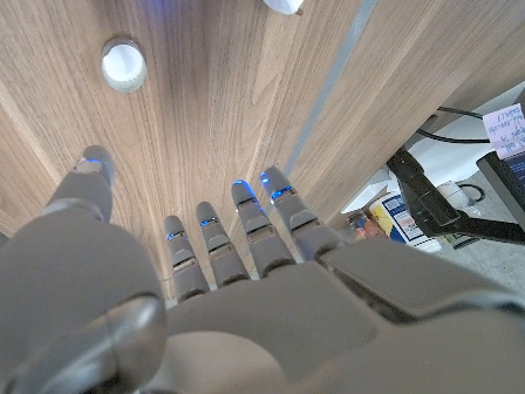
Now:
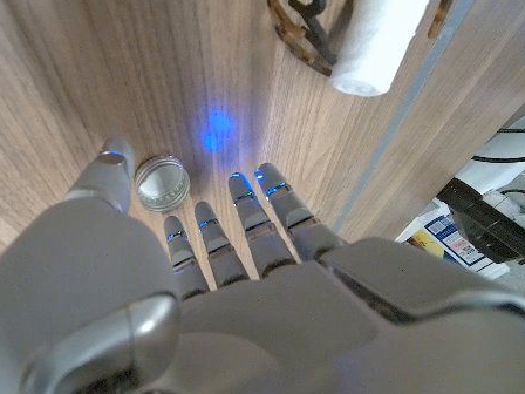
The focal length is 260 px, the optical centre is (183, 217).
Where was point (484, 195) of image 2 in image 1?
[442, 182]
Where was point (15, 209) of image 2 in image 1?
[1, 57]
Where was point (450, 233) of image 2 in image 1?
[401, 211]
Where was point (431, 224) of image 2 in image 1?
[388, 201]
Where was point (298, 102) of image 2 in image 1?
[244, 18]
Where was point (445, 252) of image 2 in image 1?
[393, 227]
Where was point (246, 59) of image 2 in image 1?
out of view
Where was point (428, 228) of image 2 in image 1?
[384, 204]
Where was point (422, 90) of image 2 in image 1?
[360, 39]
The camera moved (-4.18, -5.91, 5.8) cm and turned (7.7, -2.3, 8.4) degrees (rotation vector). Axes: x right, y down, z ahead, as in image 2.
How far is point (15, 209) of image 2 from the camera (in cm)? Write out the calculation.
Match in image 1: (1, 57)
Lens distortion: small, but non-square pixels can throw off triangulation
Depth ≈ 15.8 cm
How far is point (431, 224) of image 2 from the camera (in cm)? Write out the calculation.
Match in image 1: (388, 201)
Lens distortion: small
With the camera's turn undone = (388, 201) rotated by (-7.7, 2.3, -8.4) degrees = (402, 205)
Disparity in x = 402 - 431 = -29 px
Pixels from centre = 402 - 183 = 219 px
Depth = (focal length · move right - pixels from centre · move ahead) / disparity = (260 · (-4.18) - 219 · 5.8) / (-29) = (-1086.8 - 1270.2) / (-29) = -2357 / (-29) = 81.3 cm
